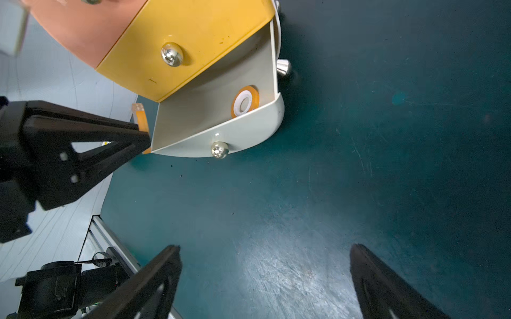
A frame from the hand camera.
Q1. With the gripper fingers opening to 0.94 cm, is the silver knob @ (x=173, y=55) too wide to fit between them?
(A) No
(B) Yes
A1. (B) Yes

Q2. Determine whether the silver knob must move left or right to become horizontally centred in the image.
(A) left
(B) right
A2. (B) right

Q3. What camera-frame translation would place the silver knob @ (x=173, y=55) exactly where the yellow drawer @ (x=206, y=25) is (left/right, up/down, forward/back)?
(A) 4.0 cm to the left, 2.3 cm down, 1.1 cm back
(B) 4.0 cm to the right, 2.3 cm down, 1.1 cm back
(C) 4.0 cm to the left, 2.3 cm up, 1.1 cm back
(D) 4.0 cm to the right, 2.3 cm up, 1.1 cm back
A3. (D) 4.0 cm to the right, 2.3 cm up, 1.1 cm back

